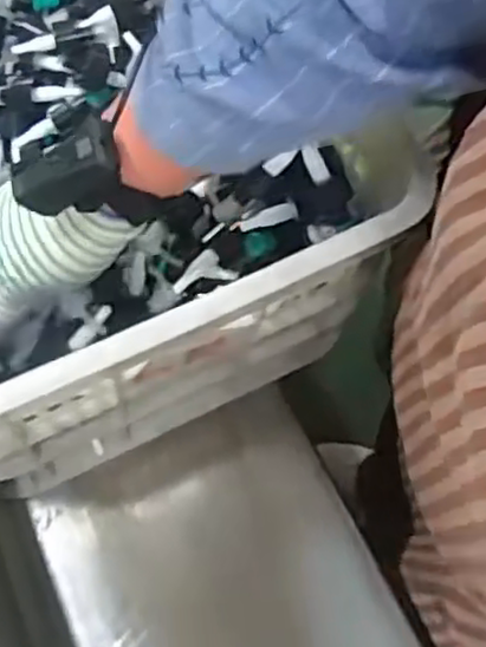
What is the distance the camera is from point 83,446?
65.2 centimetres

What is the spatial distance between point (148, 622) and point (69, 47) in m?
0.459

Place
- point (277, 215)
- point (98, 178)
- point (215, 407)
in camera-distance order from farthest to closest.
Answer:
point (215, 407), point (277, 215), point (98, 178)

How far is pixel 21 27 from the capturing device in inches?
25.70

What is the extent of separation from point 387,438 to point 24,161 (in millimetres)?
824

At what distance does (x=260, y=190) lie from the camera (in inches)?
22.32

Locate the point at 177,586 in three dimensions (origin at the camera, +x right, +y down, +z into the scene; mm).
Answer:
(-55, 202, 701)

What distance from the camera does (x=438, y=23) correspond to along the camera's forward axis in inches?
14.02

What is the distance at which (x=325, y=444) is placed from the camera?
1373 millimetres

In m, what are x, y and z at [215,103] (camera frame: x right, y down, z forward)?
(-0.014, -0.117, 0.416)

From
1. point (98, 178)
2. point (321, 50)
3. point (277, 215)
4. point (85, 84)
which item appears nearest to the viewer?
point (321, 50)

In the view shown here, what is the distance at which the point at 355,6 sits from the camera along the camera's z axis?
0.358 meters

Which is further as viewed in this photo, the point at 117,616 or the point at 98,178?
the point at 117,616

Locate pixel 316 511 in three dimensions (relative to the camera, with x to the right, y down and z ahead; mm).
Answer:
(58, 150, 737)

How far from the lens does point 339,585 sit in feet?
2.372

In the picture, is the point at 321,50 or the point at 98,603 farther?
the point at 98,603

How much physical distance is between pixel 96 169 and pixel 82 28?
246mm

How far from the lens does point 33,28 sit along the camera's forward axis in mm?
659

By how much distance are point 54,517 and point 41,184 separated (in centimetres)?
34.5

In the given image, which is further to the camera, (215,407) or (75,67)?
(215,407)

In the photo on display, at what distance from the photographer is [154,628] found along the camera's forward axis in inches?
27.03

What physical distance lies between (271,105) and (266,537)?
0.425 meters

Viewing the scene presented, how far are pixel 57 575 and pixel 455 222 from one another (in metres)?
0.490
